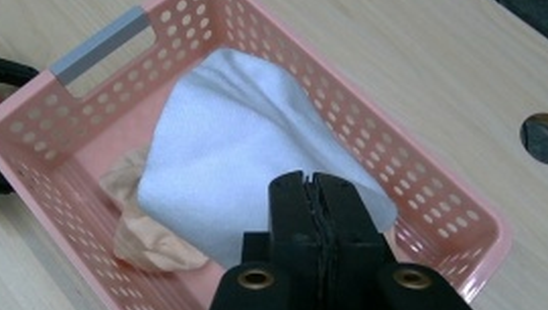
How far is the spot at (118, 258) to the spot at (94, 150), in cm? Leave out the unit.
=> 9.8
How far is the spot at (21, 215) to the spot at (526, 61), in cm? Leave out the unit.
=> 45.8
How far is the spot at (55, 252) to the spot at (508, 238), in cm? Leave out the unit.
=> 32.2
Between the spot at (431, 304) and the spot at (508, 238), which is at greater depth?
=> spot at (508, 238)
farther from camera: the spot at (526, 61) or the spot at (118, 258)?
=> spot at (526, 61)
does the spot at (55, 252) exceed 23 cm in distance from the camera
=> Yes.
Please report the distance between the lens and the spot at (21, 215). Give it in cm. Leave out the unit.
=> 34.9
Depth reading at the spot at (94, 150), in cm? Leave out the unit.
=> 36.9
